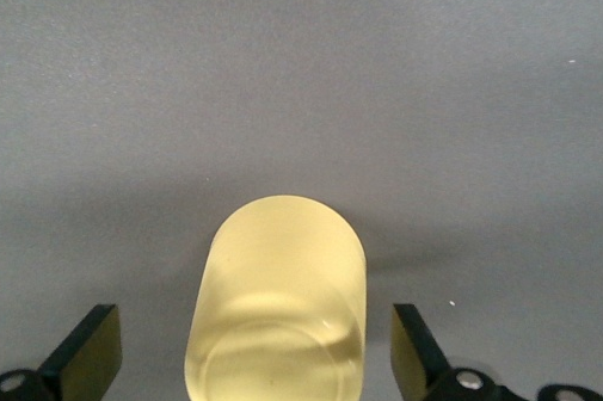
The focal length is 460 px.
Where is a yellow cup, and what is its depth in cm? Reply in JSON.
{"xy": [275, 352], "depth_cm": 14.0}
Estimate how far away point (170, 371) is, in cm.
23.7
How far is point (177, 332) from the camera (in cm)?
23.3
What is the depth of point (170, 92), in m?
0.211
